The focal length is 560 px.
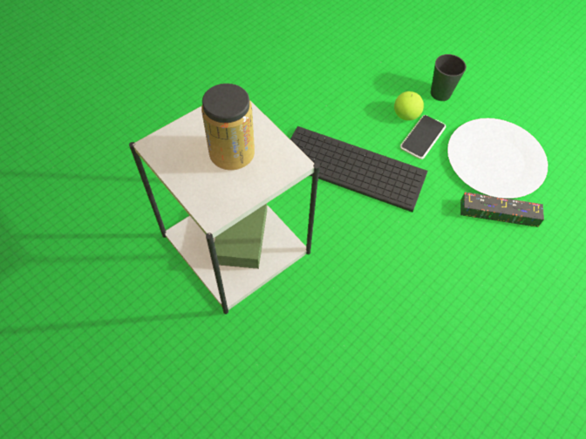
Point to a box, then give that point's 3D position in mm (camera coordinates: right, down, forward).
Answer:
(501, 209), at (496, -24, 1309)

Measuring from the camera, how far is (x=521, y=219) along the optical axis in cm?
131.4

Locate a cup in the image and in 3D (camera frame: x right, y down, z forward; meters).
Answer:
[446,82], at (0.405, -0.363, 1.461)

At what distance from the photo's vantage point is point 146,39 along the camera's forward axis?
1.631 m

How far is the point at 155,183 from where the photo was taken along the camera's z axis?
4.499 feet

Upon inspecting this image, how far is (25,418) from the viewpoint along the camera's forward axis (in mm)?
1083

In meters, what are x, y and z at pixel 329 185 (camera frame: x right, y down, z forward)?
(0.090, -0.085, 1.380)

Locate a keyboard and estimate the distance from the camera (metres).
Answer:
[362,169], 1.386 metres

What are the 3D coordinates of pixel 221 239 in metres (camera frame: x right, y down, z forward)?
(-0.155, 0.045, 1.222)

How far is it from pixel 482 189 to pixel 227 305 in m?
0.688

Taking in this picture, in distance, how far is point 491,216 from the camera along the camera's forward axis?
1.323 m

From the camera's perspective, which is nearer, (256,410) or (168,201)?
(256,410)

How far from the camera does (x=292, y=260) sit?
4.112 feet

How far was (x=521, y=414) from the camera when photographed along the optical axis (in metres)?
1.102

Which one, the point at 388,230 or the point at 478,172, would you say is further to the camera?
the point at 478,172

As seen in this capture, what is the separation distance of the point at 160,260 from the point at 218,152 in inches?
16.49

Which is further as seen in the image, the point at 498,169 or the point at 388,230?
the point at 498,169

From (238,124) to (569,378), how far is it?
2.816 ft

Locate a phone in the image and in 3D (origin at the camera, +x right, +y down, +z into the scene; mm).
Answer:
(422,137), at (341, -217, 1455)

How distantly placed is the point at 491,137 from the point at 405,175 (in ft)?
0.937

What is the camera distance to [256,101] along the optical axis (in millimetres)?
1517
